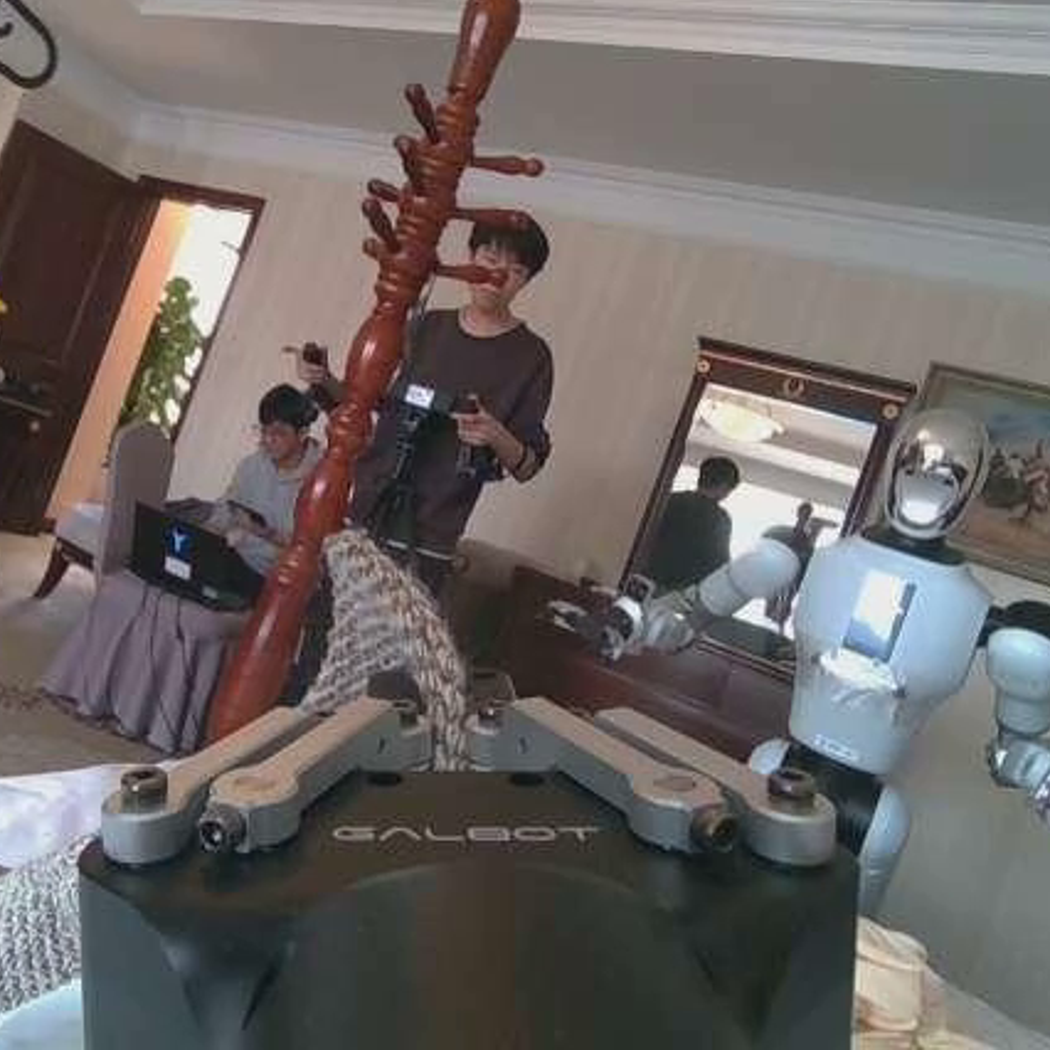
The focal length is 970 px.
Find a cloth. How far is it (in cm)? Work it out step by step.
Location: (141, 661)
Opposite edges: (117, 719), (165, 593)
Size in the image = √((165 − 117)² + (719 − 593)²) = 135 px
Actual size ≈ 40.5 cm
Distance from the camera = focal length × actual size ÷ size in the image = 970 × 40.5 ÷ 135 = 291.0 cm
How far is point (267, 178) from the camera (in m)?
4.912
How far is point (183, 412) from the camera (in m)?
4.896
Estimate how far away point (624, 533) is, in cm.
366.2
